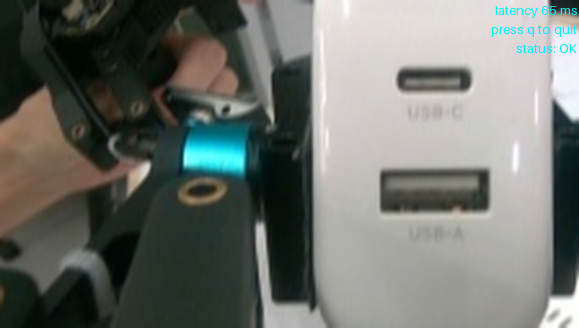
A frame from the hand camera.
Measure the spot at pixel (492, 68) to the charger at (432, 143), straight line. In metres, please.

0.013 metres

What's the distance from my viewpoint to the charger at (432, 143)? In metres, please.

0.075 metres

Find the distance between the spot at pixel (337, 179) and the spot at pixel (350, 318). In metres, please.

0.020 metres

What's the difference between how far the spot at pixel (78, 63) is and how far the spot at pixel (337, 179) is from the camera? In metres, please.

0.152 metres

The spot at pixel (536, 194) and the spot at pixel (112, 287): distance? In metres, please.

0.058 metres

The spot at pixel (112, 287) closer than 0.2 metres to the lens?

yes

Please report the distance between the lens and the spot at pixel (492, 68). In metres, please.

0.074 metres

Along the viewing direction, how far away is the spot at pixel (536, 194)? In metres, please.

0.075 metres

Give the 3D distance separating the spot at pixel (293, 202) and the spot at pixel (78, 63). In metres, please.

0.170 metres

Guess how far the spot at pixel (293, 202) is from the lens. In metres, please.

0.086 metres

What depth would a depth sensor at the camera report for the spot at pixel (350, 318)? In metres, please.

0.080 metres

